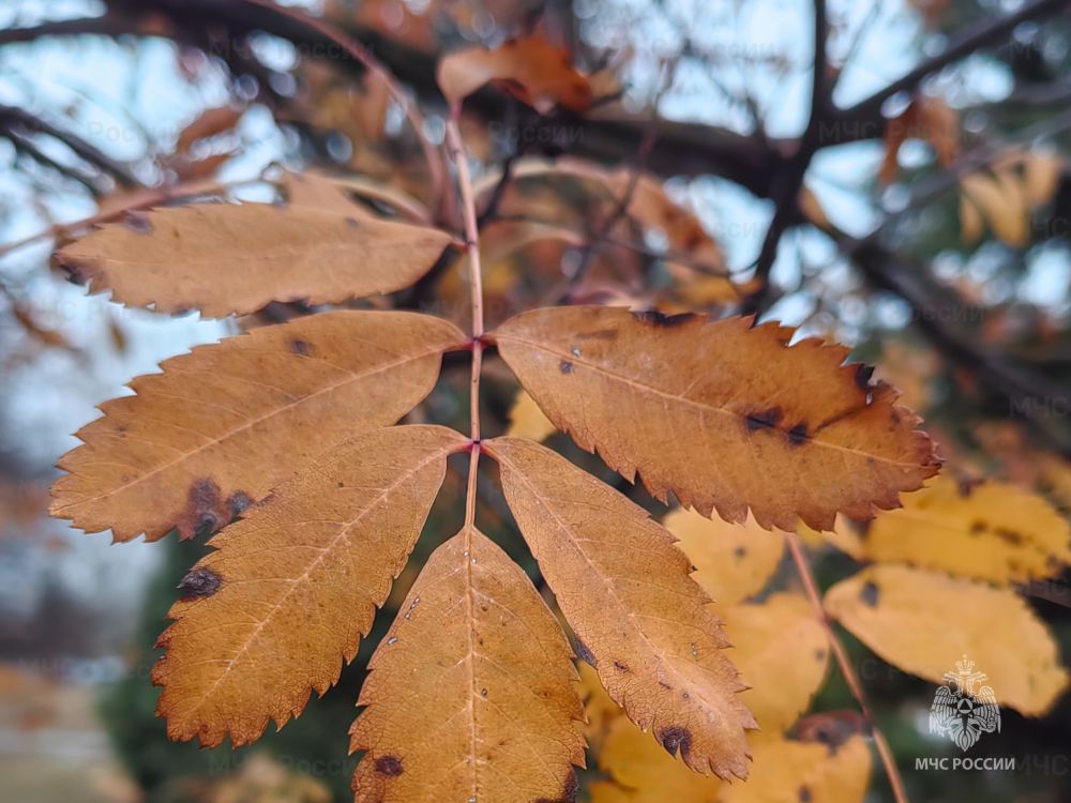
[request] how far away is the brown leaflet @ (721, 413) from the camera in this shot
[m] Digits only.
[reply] 0.109
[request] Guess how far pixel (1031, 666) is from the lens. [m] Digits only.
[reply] 0.144
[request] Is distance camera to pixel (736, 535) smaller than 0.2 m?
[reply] Yes
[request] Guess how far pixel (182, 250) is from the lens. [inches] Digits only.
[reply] 4.8
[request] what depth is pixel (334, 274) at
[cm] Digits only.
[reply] 12.6
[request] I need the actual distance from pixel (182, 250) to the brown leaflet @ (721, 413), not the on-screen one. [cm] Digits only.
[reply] 6.6
